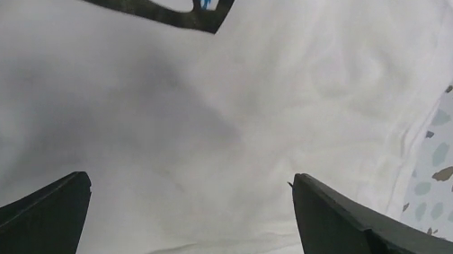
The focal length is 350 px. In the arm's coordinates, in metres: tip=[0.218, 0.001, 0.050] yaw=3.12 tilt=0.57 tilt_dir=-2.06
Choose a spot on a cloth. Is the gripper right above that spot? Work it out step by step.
Cloth: at (179, 54)
Going straight down, the gripper lands at: (170, 141)
Offset right in the picture ≈ 0.006 m
Offset up in the picture ≈ 0.046 m
Picture right, in the arm's axes = (cos(yaw), sin(yaw)) = (cos(3.12), sin(3.12)) = (-1.000, 0.022)
Picture up, in the arm's axes = (-sin(yaw), cos(yaw)) = (-0.022, -1.000)
Move = offset right × picture right + offset up × picture up = 0.006 × (-1.000, 0.022) + 0.046 × (-0.022, -1.000) = (-0.007, -0.046) m
Target = tip + move = (0.218, 0.001) + (-0.007, -0.046) = (0.211, -0.045) m
Distance to move = √((-0.007)² + (-0.046)²) = 0.047 m
Lined up (within 0.02 m)? 0.047 ≥ 0.02, so no
